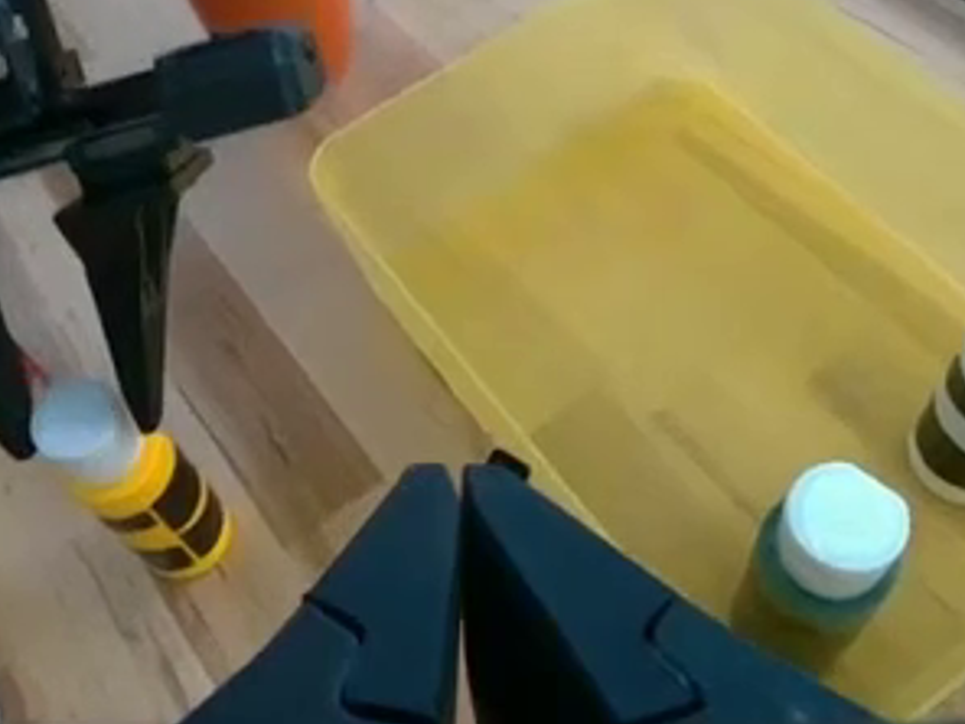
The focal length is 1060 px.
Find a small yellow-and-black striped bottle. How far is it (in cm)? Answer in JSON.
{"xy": [141, 487], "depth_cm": 32.0}
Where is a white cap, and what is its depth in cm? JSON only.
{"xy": [846, 513], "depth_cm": 24.4}
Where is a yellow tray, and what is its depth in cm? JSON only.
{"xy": [686, 220], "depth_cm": 41.4}
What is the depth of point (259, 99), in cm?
24.4
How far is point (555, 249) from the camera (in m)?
0.418
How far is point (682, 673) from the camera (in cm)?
6.3
